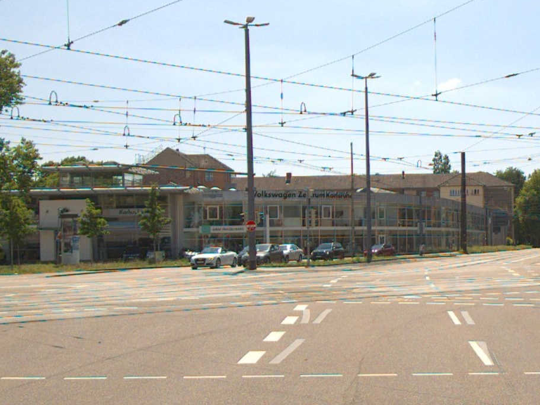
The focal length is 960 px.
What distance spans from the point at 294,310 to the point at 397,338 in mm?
5897

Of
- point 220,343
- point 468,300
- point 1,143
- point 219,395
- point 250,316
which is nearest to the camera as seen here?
point 219,395

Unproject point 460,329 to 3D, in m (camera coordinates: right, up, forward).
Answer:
(3.45, -2.21, 17.06)

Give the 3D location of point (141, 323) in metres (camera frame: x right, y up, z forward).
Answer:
(-2.47, -2.25, 18.93)

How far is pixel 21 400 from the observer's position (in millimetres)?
9874

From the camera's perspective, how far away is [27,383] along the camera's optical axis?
11.2 meters

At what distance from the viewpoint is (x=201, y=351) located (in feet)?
47.4

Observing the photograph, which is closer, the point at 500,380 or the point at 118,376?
the point at 500,380

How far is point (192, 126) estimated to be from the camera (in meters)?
33.2

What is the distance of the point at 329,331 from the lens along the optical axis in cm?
1727

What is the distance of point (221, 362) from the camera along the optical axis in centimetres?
1299

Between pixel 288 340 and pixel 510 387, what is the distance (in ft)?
19.2

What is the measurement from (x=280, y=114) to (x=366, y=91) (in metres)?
47.5

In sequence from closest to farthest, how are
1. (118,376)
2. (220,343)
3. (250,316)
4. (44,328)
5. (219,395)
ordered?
(219,395)
(118,376)
(220,343)
(44,328)
(250,316)

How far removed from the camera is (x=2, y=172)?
79.3 metres

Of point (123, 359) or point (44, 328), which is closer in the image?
point (123, 359)

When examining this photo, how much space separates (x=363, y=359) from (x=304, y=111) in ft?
59.9

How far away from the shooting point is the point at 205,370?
12.3m

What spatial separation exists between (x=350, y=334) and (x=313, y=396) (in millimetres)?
6931

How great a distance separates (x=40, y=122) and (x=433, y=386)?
23.7 metres

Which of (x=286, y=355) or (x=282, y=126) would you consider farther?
(x=282, y=126)

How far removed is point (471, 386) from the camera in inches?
412

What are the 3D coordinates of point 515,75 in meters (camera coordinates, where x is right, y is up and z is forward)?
(6.97, 3.46, 26.80)
